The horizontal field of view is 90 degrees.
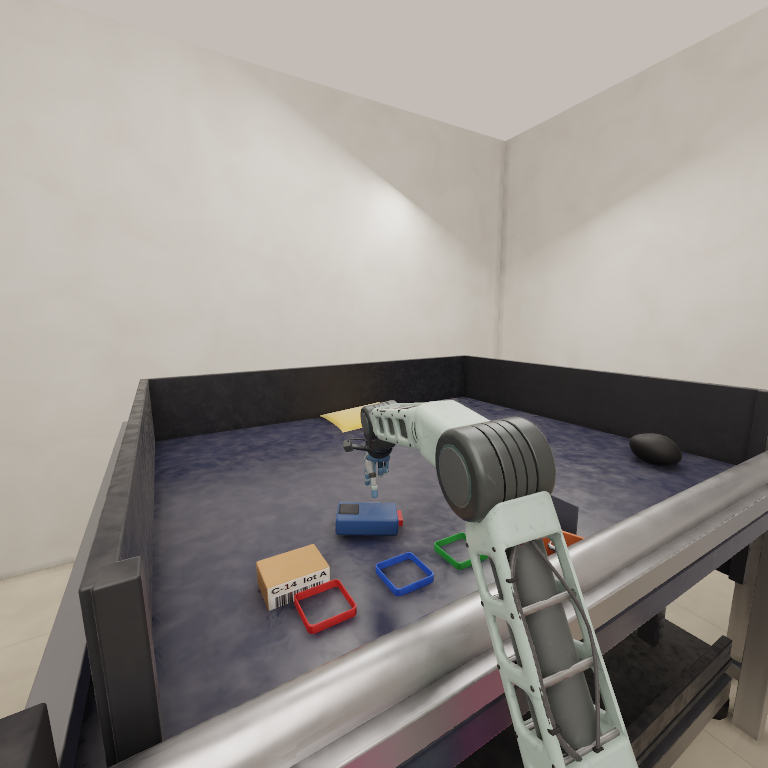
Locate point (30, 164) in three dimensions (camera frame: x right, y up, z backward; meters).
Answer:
(-1.809, 1.123, -1.967)

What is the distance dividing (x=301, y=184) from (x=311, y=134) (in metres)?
0.344

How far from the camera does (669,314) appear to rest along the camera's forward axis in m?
2.509

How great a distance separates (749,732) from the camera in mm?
1314

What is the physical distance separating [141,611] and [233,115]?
2.849 meters

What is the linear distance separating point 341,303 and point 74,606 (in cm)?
251.9

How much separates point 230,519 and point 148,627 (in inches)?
25.07

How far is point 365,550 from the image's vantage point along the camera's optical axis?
33.95 inches

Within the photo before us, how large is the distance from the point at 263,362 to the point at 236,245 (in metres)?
0.784

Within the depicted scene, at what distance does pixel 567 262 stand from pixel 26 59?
138.37 inches

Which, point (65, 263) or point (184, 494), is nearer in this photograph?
point (184, 494)

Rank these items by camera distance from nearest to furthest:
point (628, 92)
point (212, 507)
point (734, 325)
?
1. point (212, 507)
2. point (734, 325)
3. point (628, 92)

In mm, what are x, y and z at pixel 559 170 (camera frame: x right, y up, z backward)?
(1404, 1708, -3075)

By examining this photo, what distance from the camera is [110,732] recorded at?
385 mm

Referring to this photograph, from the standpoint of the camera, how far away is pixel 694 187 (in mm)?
2332

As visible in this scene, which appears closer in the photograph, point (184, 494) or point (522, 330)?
point (184, 494)

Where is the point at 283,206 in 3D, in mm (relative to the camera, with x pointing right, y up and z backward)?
(-684, 1208, -2616)

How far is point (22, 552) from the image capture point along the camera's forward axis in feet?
7.134

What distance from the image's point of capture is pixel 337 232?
2832mm

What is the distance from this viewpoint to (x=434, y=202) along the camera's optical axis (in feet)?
10.552

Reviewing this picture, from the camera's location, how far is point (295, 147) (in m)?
2.600

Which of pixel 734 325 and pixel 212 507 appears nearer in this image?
pixel 212 507

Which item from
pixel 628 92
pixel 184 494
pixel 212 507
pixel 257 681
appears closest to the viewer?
pixel 257 681
